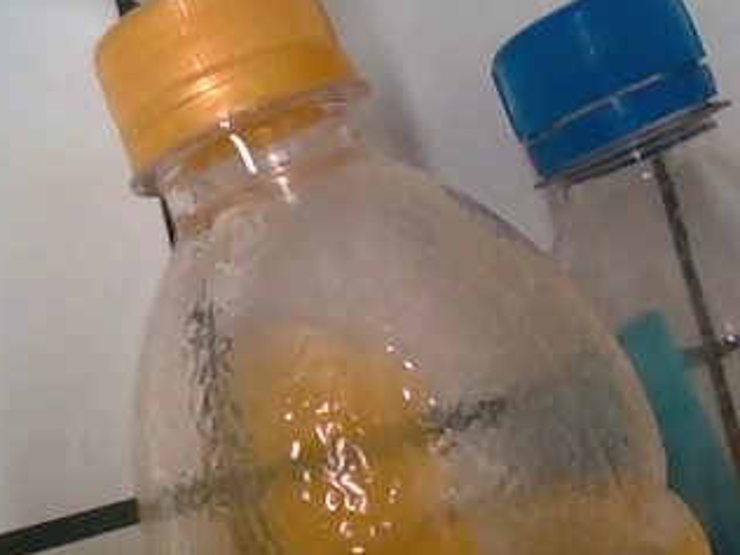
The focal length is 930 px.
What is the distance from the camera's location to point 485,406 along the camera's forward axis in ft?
0.30

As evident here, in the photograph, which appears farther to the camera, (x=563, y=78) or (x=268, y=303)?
(x=563, y=78)

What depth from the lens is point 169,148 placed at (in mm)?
107

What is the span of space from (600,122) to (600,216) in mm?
14

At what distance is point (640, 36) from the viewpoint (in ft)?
0.43

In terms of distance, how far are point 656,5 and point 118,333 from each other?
3.58 inches

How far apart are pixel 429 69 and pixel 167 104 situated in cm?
7.5

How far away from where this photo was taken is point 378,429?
3.54 inches

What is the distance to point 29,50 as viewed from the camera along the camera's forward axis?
0.458ft

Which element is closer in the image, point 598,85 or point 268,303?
point 268,303

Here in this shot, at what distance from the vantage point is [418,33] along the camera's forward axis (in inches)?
6.70

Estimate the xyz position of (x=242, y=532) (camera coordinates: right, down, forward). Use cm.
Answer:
(-1.3, 2.6, 9.3)

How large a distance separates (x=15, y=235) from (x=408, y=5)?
0.269ft

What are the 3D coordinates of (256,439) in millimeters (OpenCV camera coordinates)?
(-12, 16, 93)

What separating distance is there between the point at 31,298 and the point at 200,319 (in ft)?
0.15

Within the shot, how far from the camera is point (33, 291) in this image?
13.3 centimetres

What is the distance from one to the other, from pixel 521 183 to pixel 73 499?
0.10 metres

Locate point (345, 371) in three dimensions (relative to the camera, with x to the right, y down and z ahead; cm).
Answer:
(-0.3, 0.9, 9.2)

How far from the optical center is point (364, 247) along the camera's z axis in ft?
0.33

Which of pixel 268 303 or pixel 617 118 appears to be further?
pixel 617 118

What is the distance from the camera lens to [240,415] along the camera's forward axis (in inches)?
3.73
